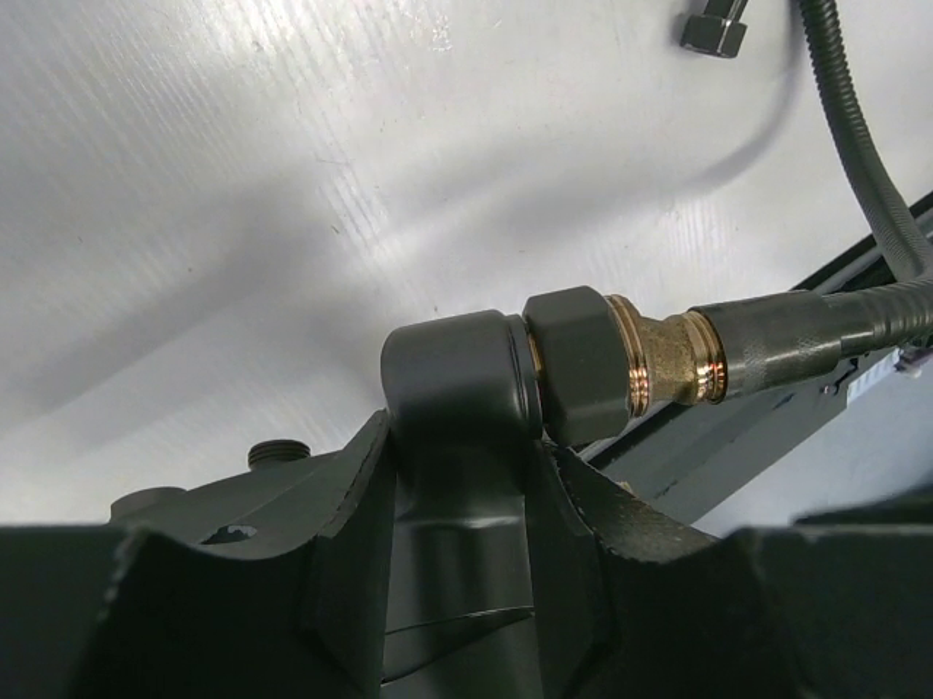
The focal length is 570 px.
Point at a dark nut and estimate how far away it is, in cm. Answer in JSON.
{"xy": [576, 364], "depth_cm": 11.7}
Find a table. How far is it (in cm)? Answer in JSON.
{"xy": [219, 219], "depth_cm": 20.0}
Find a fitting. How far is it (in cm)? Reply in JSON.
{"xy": [452, 386], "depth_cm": 11.7}
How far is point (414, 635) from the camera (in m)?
0.124
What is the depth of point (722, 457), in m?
0.431
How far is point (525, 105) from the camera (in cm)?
23.1
